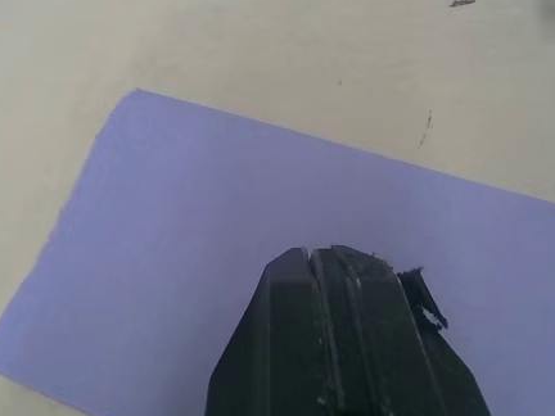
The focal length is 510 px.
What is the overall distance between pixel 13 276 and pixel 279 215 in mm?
58

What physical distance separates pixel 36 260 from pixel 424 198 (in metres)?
0.09

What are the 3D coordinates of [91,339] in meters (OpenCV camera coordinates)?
(-0.036, 0.025, 0.097)

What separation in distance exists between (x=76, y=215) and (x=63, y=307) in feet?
0.07

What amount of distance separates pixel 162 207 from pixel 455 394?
7.4 centimetres

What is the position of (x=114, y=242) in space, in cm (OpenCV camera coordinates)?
(-3.5, 0.7, 10.9)

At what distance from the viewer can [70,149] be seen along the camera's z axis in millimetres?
126

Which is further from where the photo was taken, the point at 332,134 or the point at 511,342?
the point at 332,134

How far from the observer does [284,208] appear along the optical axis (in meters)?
0.11

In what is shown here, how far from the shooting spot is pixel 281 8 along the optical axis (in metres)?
0.15

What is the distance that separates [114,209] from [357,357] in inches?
2.83

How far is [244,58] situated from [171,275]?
0.224ft

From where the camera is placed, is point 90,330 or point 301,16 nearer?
point 90,330

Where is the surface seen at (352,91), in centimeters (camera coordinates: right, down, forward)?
(1.9, -3.0, 13.2)

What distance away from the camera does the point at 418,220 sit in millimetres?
108

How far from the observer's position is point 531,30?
141 mm

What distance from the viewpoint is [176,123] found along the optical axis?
0.13 meters

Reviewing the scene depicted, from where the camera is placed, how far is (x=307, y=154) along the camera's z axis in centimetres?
12.1

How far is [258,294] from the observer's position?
7.4cm

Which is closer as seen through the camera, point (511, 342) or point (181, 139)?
point (511, 342)

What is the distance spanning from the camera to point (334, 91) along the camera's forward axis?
0.433ft
